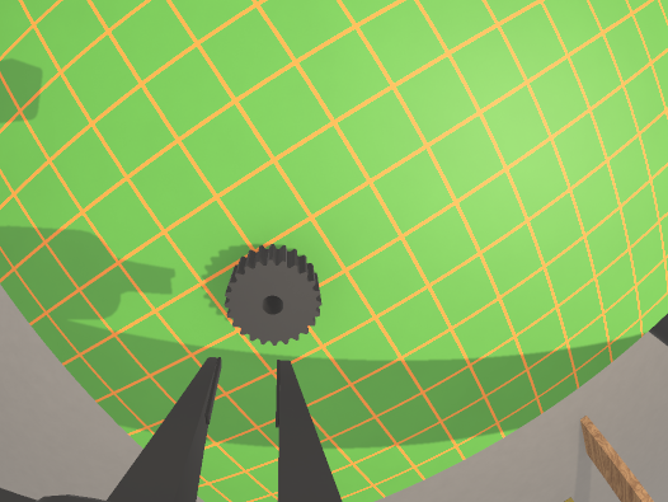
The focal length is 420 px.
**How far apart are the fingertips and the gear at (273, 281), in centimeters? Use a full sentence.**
From the end effector fingertips to the gear at (273, 281) it is 6.1 centimeters.

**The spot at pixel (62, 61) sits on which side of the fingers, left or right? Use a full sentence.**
For alignment with the spot at pixel (62, 61), the direction of travel is left.

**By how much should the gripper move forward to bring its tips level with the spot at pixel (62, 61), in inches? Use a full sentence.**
Ignoring sideways offset, the spot at pixel (62, 61) is ahead of the fingertips along the approach axis by 3.4 inches.

